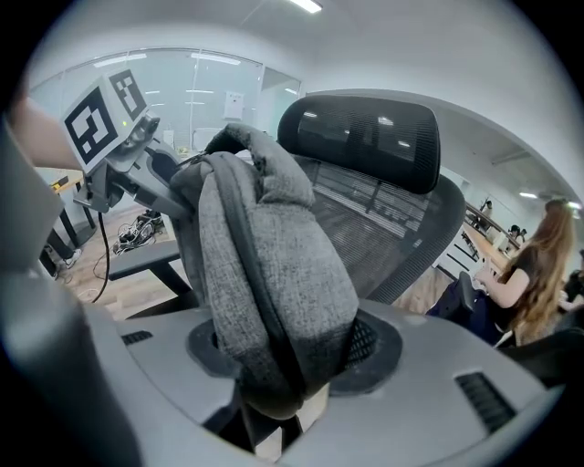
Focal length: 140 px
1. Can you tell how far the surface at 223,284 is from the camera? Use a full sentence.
The distance between the lens and the surface at 223,284 is 6.5 cm.
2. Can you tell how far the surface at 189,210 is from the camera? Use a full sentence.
The distance between the lens and the surface at 189,210 is 14.8 cm.
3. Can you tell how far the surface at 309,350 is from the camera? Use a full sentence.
The distance between the lens and the surface at 309,350 is 6.6 cm.
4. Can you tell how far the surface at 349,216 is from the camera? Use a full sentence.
The distance between the lens and the surface at 349,216 is 28.5 cm.
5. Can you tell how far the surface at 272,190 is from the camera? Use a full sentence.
The distance between the lens and the surface at 272,190 is 8.1 cm.
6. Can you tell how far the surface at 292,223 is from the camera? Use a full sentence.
The distance between the lens and the surface at 292,223 is 8.2 cm.
